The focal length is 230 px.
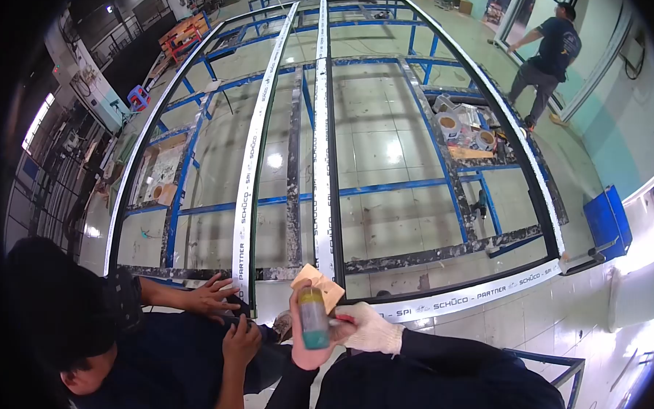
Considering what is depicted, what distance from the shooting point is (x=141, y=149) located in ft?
3.48

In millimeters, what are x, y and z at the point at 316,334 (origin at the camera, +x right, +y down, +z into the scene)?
(-17, 172, 262)

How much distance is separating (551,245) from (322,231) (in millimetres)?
927

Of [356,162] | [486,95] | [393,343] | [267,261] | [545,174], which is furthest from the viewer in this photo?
[356,162]

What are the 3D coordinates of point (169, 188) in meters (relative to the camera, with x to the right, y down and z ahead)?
(-0.750, -0.071, 0.870)

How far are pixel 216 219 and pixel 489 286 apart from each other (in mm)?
1838

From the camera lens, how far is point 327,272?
618 millimetres

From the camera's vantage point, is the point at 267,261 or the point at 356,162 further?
the point at 356,162

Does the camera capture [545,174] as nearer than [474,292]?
No

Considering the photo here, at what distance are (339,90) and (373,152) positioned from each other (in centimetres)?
91.9

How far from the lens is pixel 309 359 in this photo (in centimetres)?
29.1

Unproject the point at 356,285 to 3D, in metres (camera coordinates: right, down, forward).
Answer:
(0.189, 0.533, 1.408)

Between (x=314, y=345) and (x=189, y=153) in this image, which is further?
(x=189, y=153)

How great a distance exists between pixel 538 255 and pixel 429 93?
1.73 m

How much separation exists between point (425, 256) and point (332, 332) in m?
0.47

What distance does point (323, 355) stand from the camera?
0.964ft

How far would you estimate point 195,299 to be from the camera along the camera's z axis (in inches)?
21.41

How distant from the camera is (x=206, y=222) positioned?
1690mm

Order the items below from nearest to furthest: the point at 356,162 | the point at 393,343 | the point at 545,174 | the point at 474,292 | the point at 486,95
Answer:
the point at 393,343, the point at 474,292, the point at 545,174, the point at 486,95, the point at 356,162

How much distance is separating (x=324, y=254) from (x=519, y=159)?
968mm

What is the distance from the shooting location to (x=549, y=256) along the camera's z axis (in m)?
0.55

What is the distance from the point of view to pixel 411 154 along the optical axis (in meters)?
1.75

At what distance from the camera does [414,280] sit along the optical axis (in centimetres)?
137.6
